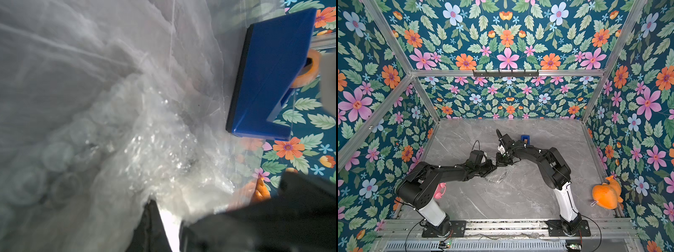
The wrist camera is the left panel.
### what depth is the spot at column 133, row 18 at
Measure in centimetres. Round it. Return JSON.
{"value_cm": 7}

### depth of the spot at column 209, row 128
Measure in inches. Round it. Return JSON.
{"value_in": 7}

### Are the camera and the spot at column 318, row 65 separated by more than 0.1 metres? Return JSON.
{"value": true}

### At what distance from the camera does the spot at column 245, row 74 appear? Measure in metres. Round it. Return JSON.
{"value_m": 0.21}

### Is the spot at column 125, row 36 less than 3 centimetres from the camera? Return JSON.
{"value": false}

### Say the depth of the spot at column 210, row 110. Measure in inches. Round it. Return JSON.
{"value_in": 6}

